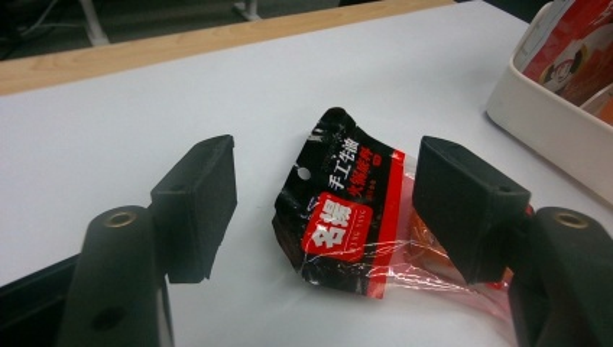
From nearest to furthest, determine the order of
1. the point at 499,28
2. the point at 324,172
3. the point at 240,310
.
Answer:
the point at 240,310, the point at 324,172, the point at 499,28

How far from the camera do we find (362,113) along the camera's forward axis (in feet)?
0.849

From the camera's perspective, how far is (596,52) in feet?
0.766

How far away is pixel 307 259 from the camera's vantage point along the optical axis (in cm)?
15.3

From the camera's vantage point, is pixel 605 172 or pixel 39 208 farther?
pixel 605 172

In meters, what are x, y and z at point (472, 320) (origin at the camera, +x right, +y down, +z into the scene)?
(0.086, 0.076, 0.161)

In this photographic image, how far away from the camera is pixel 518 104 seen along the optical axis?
24.8 cm

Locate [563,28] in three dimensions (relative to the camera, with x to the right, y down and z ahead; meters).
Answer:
(0.178, -0.100, 0.214)

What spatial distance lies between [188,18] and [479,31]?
159.7 cm

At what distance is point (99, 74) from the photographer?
0.255 m

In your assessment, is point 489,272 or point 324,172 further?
point 324,172

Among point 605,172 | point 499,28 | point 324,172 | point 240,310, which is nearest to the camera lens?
point 240,310

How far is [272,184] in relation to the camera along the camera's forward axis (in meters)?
0.198

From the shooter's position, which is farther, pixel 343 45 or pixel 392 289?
pixel 343 45

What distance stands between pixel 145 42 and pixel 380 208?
0.274 metres

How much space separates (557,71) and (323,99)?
0.177 meters

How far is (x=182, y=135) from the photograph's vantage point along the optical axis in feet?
0.696

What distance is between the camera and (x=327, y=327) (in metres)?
0.147

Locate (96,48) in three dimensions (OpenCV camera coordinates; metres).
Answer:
(-0.190, -0.113, 0.282)

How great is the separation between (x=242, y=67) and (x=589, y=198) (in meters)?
0.295

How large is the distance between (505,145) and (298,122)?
6.95 inches

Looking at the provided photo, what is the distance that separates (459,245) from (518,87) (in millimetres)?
218

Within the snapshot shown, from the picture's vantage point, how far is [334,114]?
0.679ft
